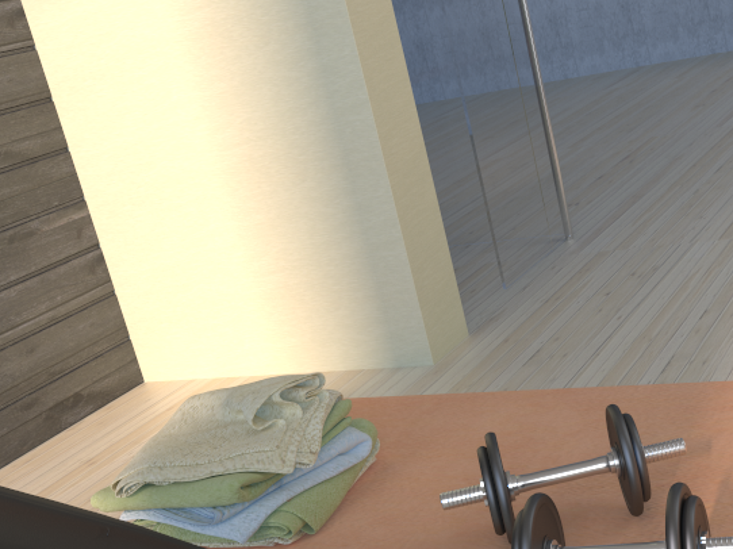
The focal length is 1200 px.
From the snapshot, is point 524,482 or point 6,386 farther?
point 6,386

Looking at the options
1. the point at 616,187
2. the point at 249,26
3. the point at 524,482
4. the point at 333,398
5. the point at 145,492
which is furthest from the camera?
the point at 616,187

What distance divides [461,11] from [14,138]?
3.75 feet

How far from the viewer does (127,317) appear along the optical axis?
3205 millimetres

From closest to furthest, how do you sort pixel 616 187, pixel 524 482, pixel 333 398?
pixel 524 482, pixel 333 398, pixel 616 187

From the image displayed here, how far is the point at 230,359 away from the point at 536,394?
3.11ft

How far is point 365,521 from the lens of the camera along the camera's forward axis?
2045 mm

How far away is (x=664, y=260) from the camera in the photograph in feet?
10.4

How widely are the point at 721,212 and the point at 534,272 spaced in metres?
0.63

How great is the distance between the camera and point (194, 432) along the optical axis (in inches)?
88.0

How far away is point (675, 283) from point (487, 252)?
90cm

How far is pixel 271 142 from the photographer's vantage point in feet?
9.22

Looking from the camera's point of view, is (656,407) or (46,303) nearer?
(656,407)

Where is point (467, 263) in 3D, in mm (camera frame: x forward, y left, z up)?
(3673, -309, 35)

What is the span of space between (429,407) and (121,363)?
1.02 meters

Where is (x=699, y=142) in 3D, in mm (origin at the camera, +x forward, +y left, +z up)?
(4677, -1316, 524)

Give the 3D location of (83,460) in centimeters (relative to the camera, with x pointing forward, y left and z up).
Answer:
(275, 63, -42)

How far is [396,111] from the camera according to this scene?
2.74 metres

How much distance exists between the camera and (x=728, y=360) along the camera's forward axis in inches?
92.5

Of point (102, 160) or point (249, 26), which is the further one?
point (102, 160)

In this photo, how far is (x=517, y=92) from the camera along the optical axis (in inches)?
133

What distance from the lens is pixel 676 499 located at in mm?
1470

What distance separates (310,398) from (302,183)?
2.50 ft
